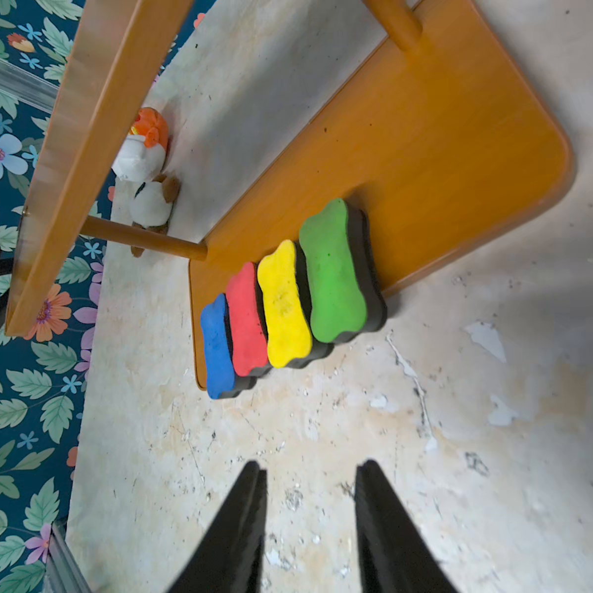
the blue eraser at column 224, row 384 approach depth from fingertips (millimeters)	117
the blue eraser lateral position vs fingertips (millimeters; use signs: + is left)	+54
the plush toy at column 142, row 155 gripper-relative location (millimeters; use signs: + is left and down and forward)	[+207, -41, +389]
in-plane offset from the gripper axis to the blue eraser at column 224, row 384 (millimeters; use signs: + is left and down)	[+54, +71]
